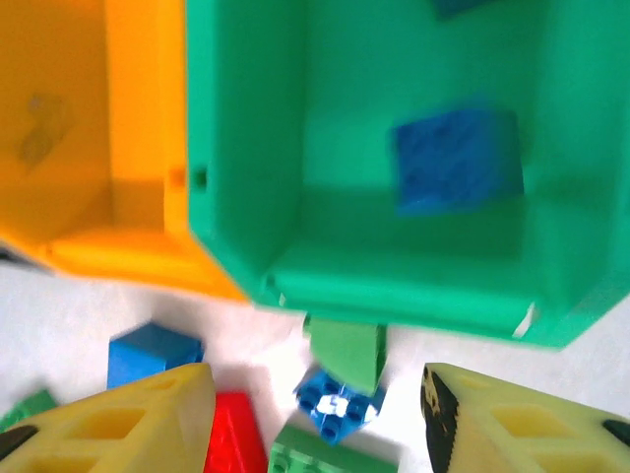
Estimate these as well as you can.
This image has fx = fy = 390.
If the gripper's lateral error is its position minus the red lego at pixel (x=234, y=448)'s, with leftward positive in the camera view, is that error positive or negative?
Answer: negative
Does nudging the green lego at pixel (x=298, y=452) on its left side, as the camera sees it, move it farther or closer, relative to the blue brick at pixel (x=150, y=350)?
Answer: farther
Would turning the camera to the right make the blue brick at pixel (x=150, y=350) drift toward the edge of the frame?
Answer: yes
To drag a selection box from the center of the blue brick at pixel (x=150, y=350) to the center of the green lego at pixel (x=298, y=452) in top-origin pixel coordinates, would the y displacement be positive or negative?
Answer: positive
